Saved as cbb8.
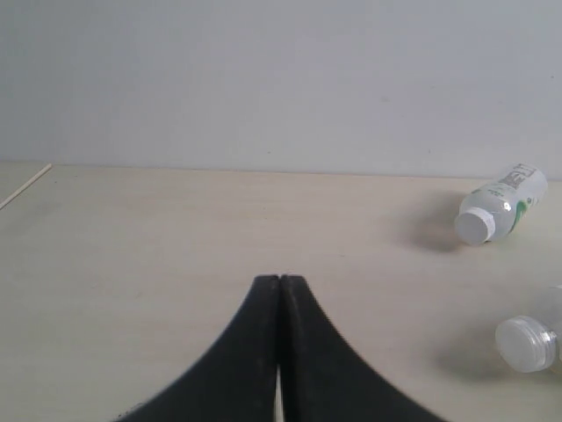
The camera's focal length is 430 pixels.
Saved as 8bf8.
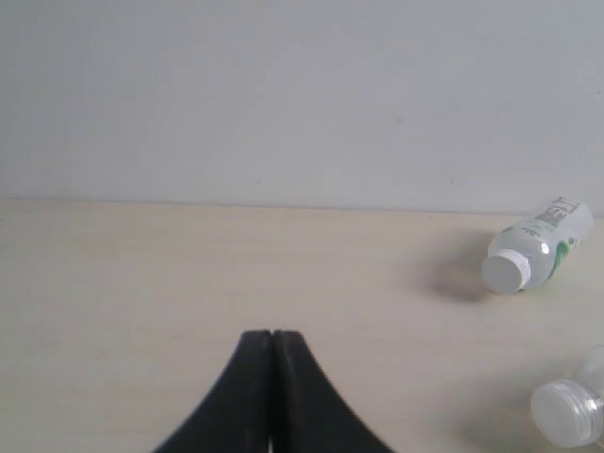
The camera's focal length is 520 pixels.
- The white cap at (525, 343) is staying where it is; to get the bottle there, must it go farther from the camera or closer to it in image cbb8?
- Closer.
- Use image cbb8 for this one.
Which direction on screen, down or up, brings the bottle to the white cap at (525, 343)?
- Down.
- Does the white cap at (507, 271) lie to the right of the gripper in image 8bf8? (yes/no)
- Yes.
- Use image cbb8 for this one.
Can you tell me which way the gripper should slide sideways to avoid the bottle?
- Left.
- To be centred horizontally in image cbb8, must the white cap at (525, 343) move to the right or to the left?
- Left.
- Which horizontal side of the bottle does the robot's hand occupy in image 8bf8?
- Left.
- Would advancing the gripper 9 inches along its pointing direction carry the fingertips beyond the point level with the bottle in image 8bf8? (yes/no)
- No.
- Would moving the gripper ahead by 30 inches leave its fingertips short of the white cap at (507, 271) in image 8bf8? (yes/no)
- No.
